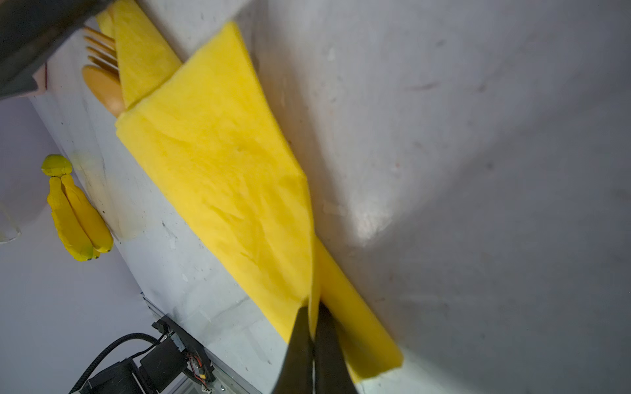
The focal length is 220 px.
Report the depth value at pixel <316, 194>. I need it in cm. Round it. 8 cm
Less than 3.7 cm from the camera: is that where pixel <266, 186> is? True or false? false
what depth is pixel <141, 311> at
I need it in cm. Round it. 63 cm
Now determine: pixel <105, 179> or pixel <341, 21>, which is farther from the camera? pixel <105, 179>
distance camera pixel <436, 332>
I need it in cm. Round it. 7 cm
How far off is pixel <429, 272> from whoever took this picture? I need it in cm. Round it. 7 cm
